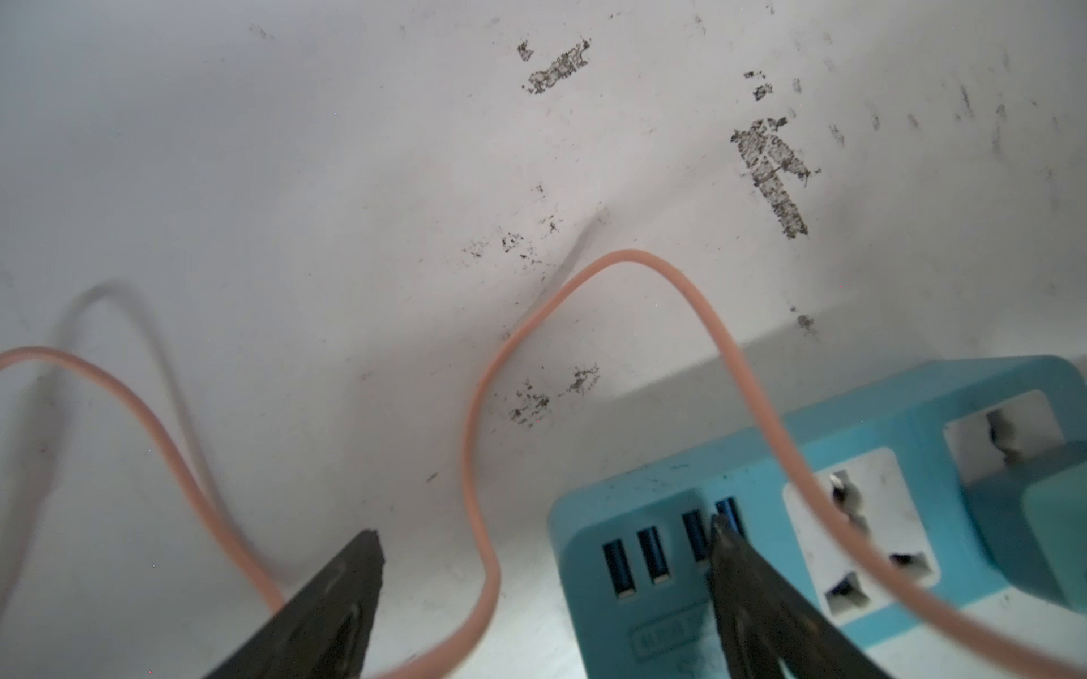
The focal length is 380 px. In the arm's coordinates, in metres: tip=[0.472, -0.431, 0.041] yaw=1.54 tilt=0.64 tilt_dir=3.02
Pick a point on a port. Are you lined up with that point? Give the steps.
Port: pixel (613, 550)
Where the gripper would land if lowered vertically: (535, 512)
Offset right in the picture ≈ 0.018 m
Offset up in the picture ≈ -0.001 m
Picture right, in the arm's axes = (cos(yaw), sin(yaw)) = (cos(1.54), sin(1.54)) = (0.031, 1.000)
Picture up, in the arm's axes = (-sin(yaw), cos(yaw)) = (-1.000, 0.031)
Move = offset right × picture right + offset up × picture up = 0.018 × (0.031, 1.000) + (-0.001) × (-1.000, 0.031) = (0.002, 0.018) m
Goal = tip + move = (0.472, -0.431) + (0.002, 0.018) = (0.474, -0.413) m
Distance to move = √(0.002² + 0.018²) = 0.018 m
Lined up (within 0.02 m)? 0.018 < 0.02, so yes
